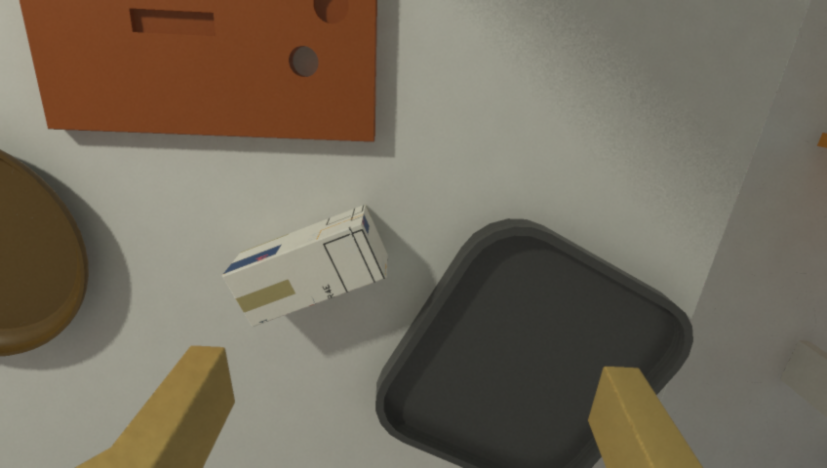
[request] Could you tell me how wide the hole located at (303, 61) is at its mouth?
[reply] 14 mm
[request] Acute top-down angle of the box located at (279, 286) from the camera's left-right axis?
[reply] 21 deg
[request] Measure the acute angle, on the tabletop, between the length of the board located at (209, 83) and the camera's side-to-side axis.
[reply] 3 deg
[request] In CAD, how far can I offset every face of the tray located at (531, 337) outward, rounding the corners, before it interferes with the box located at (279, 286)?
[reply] 36 mm
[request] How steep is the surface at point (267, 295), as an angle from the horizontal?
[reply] 0 deg
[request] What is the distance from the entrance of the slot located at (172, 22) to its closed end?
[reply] 4 mm
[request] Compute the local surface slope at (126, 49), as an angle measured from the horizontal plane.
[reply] 0 deg
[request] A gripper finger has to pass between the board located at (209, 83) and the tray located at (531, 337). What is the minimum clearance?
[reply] 78 mm
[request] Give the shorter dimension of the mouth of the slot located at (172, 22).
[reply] 10 mm
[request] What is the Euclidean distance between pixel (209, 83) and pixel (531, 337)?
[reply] 233 mm
